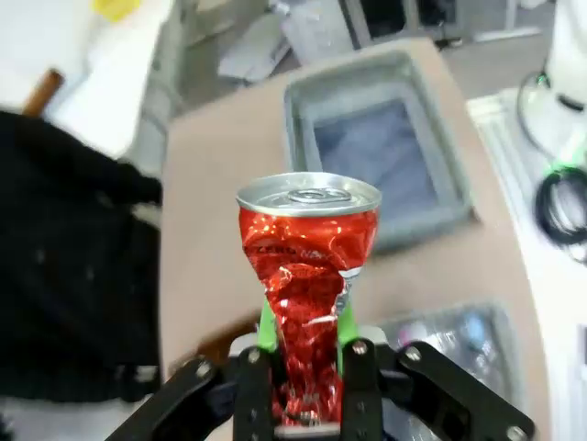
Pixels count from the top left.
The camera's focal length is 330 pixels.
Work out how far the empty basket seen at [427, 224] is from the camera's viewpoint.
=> around 39.4 centimetres
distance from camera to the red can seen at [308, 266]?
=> around 10.9 centimetres
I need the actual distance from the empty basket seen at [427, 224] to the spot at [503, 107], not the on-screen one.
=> around 43.1 centimetres
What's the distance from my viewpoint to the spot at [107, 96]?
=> around 92.6 centimetres
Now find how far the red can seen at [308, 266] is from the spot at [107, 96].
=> around 111.5 centimetres
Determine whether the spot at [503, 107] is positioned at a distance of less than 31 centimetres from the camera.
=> no
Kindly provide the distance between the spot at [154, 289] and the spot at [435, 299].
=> around 50.9 centimetres
